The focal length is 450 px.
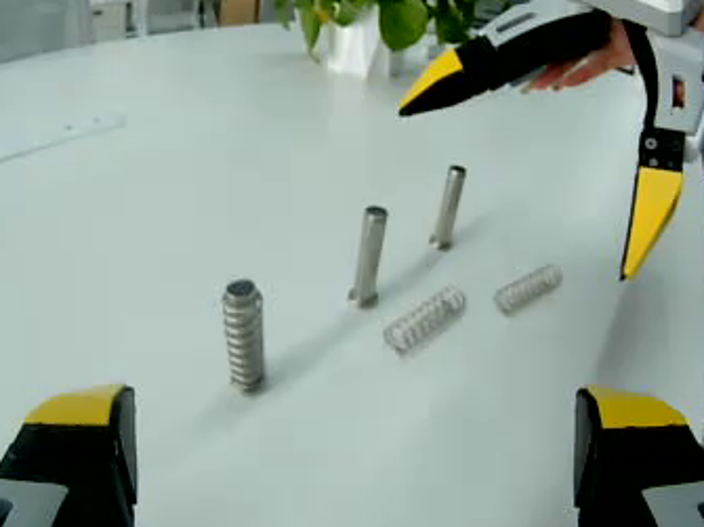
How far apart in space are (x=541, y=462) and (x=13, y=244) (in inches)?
13.30

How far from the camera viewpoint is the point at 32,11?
694 mm

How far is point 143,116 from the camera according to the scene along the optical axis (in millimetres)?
457

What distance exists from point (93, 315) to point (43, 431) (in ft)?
0.495

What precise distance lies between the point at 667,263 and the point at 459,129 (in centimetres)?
29.8

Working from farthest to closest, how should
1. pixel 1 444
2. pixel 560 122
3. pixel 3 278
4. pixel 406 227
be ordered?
pixel 560 122 → pixel 406 227 → pixel 3 278 → pixel 1 444

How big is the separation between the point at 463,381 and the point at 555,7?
0.689ft

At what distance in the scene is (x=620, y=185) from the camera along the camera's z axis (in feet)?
1.410

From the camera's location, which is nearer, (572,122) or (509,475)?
(509,475)

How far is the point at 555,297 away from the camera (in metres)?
0.266

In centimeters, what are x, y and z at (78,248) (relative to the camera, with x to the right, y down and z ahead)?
(-17.9, -0.4, 25.4)

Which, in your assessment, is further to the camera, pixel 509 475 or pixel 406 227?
pixel 406 227

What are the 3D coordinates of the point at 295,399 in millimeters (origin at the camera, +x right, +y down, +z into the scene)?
(-25, 62, 192)

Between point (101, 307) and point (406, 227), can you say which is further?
point (406, 227)

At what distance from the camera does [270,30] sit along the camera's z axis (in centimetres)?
107.5

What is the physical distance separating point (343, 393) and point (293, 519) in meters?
0.066

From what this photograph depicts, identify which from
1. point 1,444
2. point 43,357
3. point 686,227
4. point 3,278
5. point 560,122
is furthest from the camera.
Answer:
point 560,122

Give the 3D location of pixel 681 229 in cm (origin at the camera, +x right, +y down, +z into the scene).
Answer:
(33.4, -2.1, 36.1)

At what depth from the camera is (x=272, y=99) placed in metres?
0.539

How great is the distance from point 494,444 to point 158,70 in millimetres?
719

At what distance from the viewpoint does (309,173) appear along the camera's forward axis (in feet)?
1.229

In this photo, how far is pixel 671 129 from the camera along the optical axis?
0.506 feet

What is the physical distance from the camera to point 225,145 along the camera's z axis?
1.329 ft
